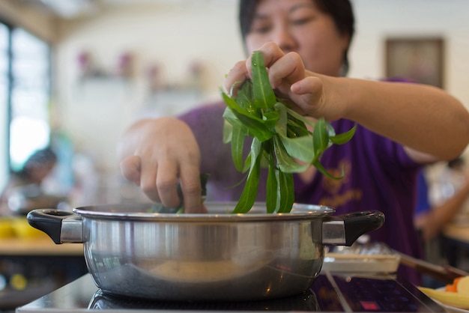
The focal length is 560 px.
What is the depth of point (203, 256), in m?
0.553
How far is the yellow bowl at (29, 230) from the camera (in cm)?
245.9
